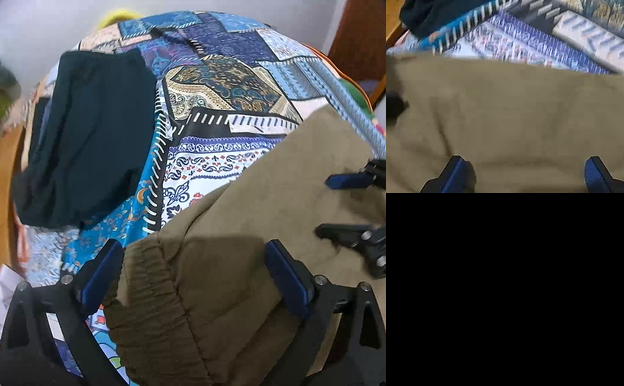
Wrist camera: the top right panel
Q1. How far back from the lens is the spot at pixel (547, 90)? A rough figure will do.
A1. ~0.13 m.

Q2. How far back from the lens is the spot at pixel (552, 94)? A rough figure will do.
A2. ~0.13 m.

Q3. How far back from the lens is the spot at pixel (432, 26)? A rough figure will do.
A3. ~0.32 m.

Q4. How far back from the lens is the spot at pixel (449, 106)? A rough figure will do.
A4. ~0.13 m.

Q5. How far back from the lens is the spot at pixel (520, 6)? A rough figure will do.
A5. ~0.20 m.

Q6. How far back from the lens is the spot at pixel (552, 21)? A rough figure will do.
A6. ~0.18 m.

